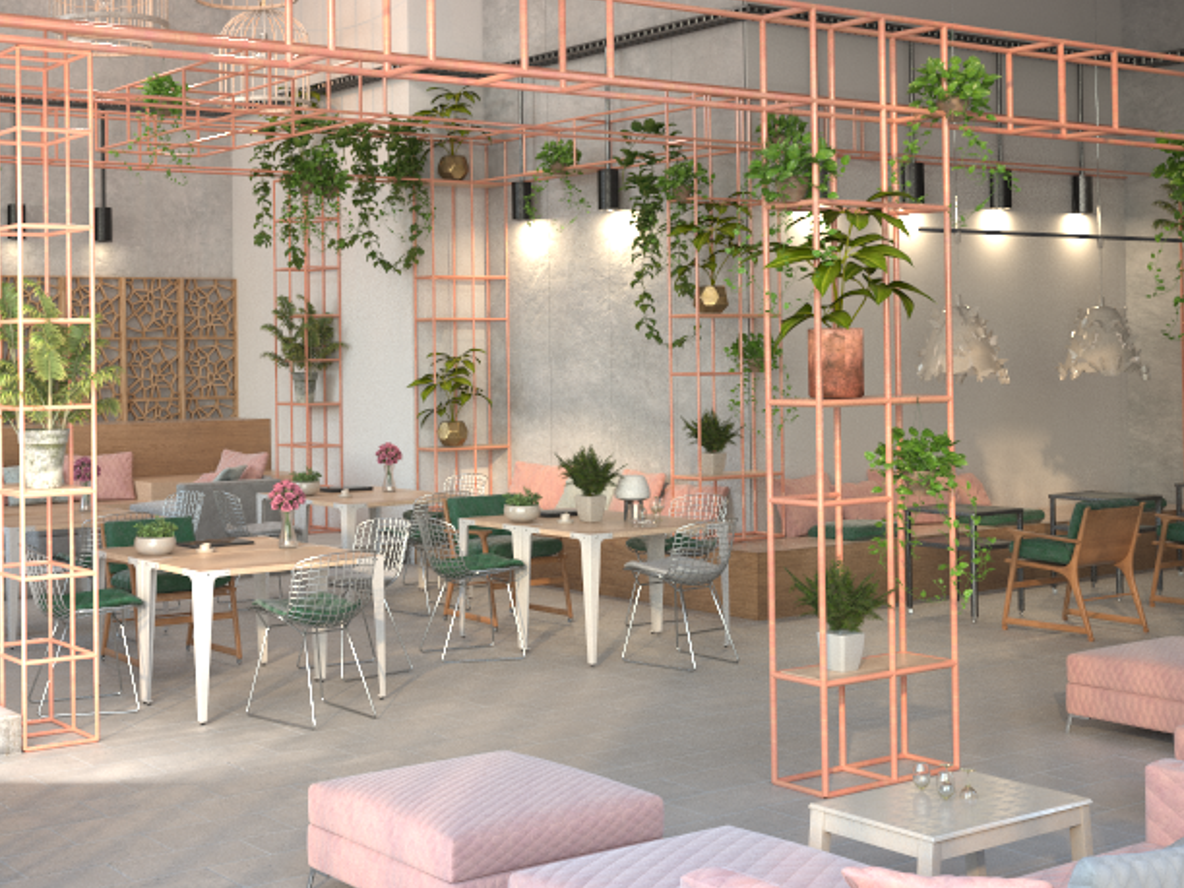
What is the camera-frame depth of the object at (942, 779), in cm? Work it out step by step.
Opposite edges: (912, 783), (978, 790)
Real size across the line of sight ≈ 23.0 cm
Size in pixels = √((978 − 912)² + (790 − 783)²) = 66 px
Focal length ≈ 1720 px
Distance from the camera = focal length × real size / size in pixels = 1720 × 23.0 / 66 = 599.4 cm
